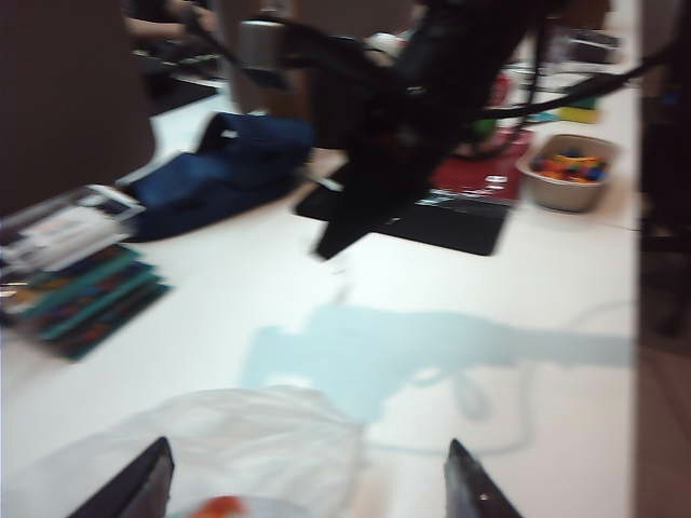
Relative to my gripper, is the bag near (x=249, y=442) on the left or the right? Use a full sentence.
The bag near (x=249, y=442) lies to the gripper's left.
fingertips to the bag near (x=249, y=442), forward component along the gripper's axis only? Report lengths in centimeters. Use a full sentence.
Along the tool axis, the bag near (x=249, y=442) sits beyond the tool tip by 20.6 cm.
